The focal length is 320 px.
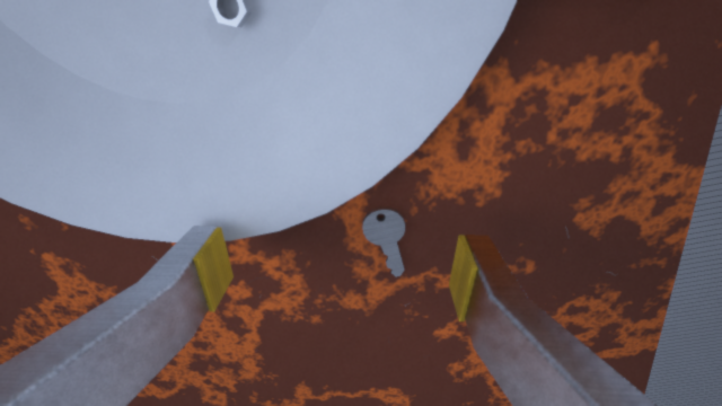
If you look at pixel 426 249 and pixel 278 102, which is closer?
pixel 278 102

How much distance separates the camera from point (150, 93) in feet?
0.368

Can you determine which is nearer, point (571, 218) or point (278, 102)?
point (278, 102)

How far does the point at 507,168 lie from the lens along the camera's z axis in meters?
0.128

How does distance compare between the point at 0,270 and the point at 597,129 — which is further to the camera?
the point at 0,270

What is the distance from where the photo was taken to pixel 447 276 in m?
0.154

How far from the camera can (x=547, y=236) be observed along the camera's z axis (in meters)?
0.142

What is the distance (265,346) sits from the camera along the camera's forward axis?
0.179m

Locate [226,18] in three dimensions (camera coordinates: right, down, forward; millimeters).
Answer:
(-41, -56, 98)

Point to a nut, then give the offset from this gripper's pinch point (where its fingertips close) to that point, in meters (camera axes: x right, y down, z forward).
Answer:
[225, 18], offset (-0.033, -0.075, -0.022)

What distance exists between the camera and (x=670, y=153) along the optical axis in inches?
4.89

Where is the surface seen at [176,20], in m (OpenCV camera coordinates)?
(-0.058, -0.058, 0.102)

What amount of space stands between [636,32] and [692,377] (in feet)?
7.970

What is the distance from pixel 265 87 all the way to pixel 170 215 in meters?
0.058

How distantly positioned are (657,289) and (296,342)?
0.603 ft

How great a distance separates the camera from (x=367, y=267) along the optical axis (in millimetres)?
152

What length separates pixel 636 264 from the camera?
14.9cm

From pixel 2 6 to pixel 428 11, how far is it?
13.2cm

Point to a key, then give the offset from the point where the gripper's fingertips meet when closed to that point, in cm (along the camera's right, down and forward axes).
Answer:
(386, 235), offset (1.9, -0.6, 2.1)
